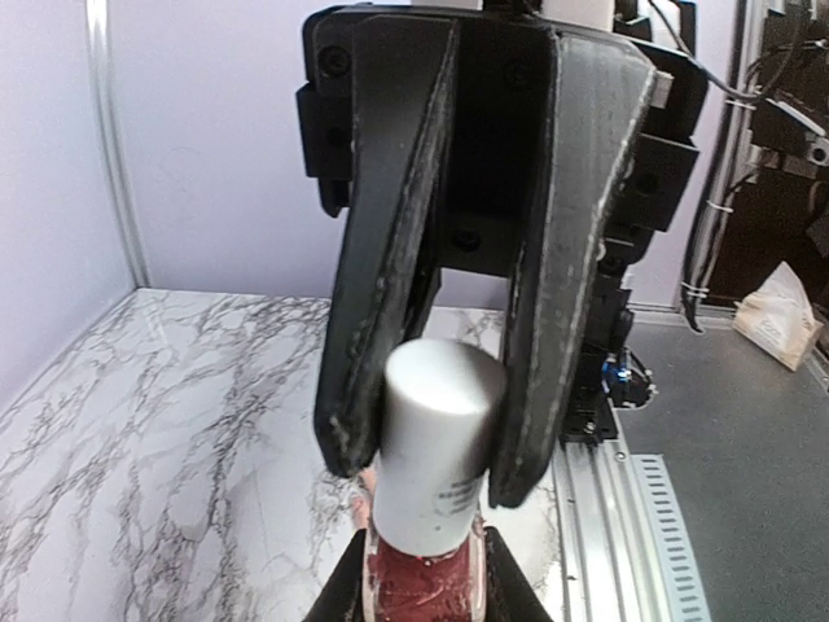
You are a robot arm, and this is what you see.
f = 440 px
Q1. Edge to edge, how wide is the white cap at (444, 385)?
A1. 13 mm

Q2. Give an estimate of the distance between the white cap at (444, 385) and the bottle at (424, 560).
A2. 33 mm

